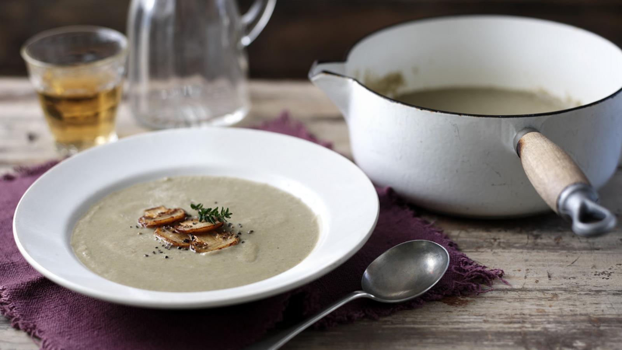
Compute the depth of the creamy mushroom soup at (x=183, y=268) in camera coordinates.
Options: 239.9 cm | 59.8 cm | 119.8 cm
59.8 cm
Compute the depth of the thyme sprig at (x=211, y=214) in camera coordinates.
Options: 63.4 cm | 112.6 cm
63.4 cm
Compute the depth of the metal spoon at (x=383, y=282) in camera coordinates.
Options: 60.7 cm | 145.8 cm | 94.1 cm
60.7 cm
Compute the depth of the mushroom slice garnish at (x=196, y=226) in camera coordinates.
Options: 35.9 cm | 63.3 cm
63.3 cm
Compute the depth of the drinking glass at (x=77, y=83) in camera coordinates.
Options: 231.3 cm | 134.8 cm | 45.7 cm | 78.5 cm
78.5 cm
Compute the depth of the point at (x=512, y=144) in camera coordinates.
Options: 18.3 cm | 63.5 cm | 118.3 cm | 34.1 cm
63.5 cm
